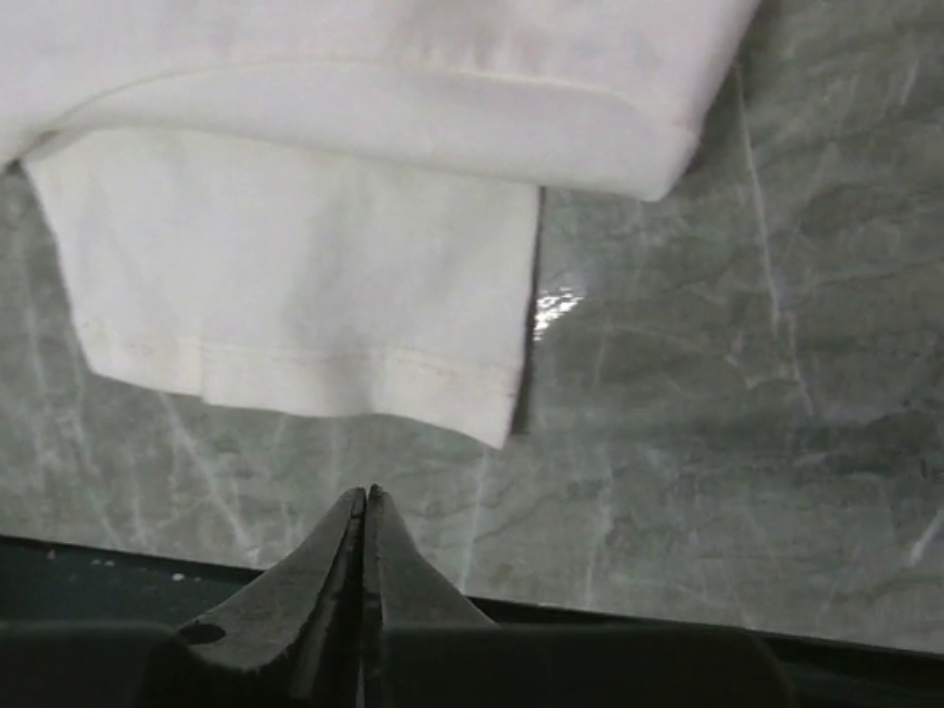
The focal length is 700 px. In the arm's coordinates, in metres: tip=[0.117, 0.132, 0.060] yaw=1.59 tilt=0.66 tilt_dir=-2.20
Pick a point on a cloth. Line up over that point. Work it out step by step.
Cloth: pixel (454, 101)
Going straight down, the gripper lands at: (477, 410)
Gap right in the picture: about -0.004 m
Gap up in the picture: about 0.077 m
Picture right, in the arm's axes = (cos(yaw), sin(yaw)) = (cos(1.59), sin(1.59)) = (-0.019, 1.000)
Picture up, in the arm's axes = (-sin(yaw), cos(yaw)) = (-1.000, -0.019)
Move = gap right * picture right + gap up * picture up = -0.004 * (-0.019, 1.000) + 0.077 * (-1.000, -0.019) = (-0.077, -0.005) m
Target = tip + move = (0.117, 0.132) + (-0.077, -0.005) = (0.040, 0.127) m
Distance to move = sqrt((-0.077)^2 + (-0.005)^2) = 0.077 m
Already lined up (within 0.02 m)? 0.077 >= 0.02, so no
